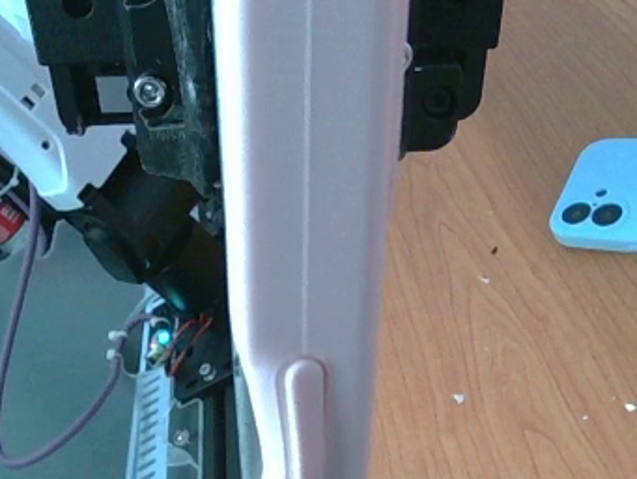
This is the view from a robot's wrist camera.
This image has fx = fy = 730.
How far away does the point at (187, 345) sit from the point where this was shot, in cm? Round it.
55
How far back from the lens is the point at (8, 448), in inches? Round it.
25
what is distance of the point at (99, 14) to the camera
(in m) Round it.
0.16
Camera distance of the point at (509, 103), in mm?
545
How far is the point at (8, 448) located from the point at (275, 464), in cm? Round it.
65
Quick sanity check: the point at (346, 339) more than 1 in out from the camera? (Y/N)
Y
